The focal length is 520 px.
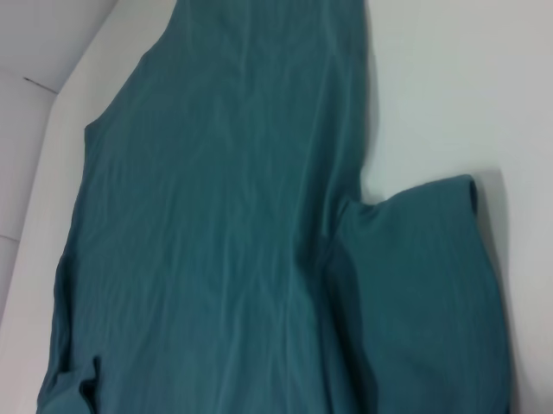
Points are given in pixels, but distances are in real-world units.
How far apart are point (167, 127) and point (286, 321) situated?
0.329 meters

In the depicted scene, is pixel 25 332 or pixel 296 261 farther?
pixel 25 332

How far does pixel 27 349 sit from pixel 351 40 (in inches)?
24.61

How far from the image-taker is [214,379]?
0.338 m

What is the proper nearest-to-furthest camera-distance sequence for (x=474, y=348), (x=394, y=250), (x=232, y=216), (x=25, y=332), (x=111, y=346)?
(x=474, y=348)
(x=394, y=250)
(x=232, y=216)
(x=111, y=346)
(x=25, y=332)

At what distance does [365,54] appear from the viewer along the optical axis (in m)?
0.329

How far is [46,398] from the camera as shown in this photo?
52.9cm

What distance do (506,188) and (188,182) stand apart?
309 mm

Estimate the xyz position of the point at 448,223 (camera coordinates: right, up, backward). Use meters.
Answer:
(0.074, -0.006, -0.232)

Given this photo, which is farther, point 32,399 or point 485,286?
point 32,399

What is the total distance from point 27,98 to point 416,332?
1.136 meters

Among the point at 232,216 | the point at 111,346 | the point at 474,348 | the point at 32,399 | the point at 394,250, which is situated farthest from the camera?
the point at 32,399

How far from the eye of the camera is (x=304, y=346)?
0.842 ft

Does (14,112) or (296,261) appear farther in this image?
(14,112)

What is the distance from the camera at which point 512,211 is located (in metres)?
0.217

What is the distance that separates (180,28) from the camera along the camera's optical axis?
61.6cm

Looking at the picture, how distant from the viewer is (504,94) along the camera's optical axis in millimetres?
239

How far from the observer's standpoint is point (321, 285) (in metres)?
0.270

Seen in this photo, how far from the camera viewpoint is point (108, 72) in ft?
2.854

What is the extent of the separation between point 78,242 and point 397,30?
50.8cm

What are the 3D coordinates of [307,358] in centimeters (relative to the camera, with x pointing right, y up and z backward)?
(1.2, -7.2, -25.3)

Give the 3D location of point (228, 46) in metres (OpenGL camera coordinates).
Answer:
(-0.051, 0.157, -0.504)

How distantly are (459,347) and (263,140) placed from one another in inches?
8.96
